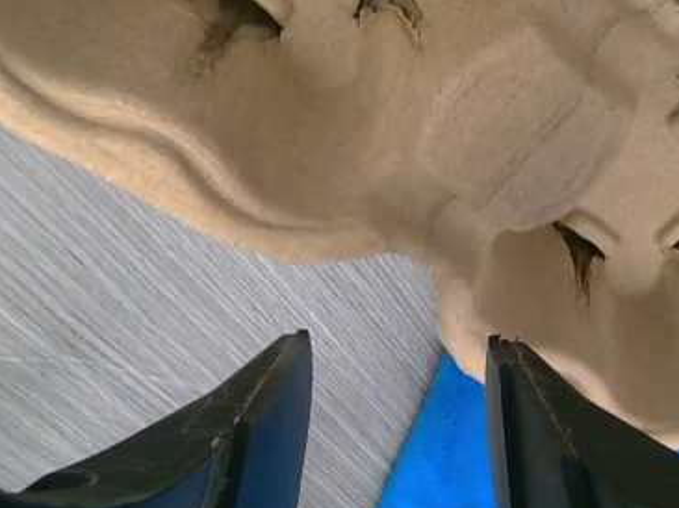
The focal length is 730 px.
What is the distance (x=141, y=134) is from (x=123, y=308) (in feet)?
0.41

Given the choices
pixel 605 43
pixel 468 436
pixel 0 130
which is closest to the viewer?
pixel 605 43

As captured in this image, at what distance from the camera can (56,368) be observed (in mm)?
267

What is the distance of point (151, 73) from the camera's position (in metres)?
0.14

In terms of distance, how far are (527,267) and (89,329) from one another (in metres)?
0.15

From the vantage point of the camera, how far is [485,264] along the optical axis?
166 millimetres

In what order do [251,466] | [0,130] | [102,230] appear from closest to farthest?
[251,466], [0,130], [102,230]

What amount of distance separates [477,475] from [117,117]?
202mm

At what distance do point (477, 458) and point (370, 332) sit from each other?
66 mm

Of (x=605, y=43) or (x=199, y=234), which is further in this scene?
(x=199, y=234)

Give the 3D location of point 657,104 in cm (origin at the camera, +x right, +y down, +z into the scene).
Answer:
(7.8, -3.7, 17.1)

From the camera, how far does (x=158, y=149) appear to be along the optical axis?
136 mm

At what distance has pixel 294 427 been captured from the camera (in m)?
0.12

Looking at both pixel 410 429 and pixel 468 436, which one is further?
pixel 410 429

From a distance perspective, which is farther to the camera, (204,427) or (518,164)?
(518,164)

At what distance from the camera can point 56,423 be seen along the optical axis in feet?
0.94

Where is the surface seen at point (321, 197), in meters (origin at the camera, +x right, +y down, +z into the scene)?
(-0.003, -0.011, 0.149)

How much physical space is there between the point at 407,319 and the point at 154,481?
0.18 meters

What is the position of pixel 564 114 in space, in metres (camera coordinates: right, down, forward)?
(0.041, -0.026, 0.130)

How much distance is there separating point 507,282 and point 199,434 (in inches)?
4.07

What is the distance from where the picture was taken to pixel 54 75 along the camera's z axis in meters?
0.13

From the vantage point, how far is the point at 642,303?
0.656ft

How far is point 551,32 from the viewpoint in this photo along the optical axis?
0.413 feet
